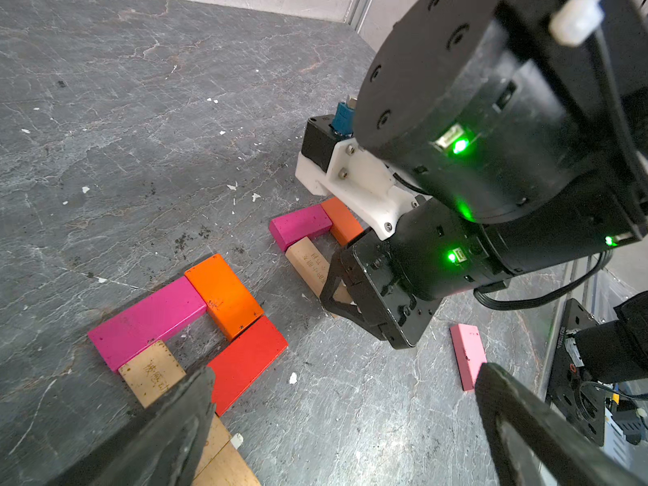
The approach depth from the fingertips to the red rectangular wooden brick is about 6.7 cm.
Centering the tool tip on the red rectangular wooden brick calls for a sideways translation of 6.7 cm left.
